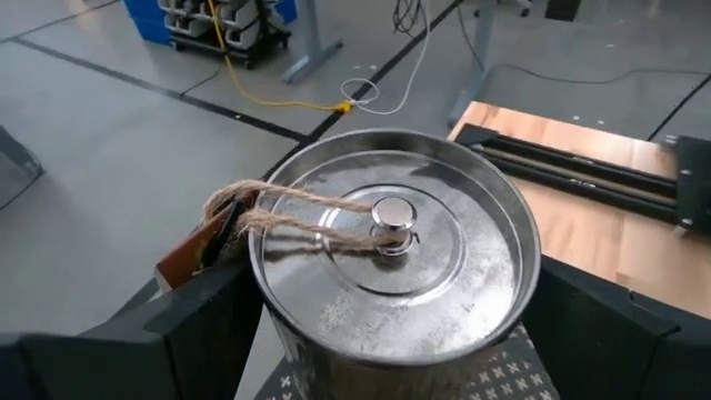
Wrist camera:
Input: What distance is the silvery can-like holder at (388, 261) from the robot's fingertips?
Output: 1.5 centimetres.
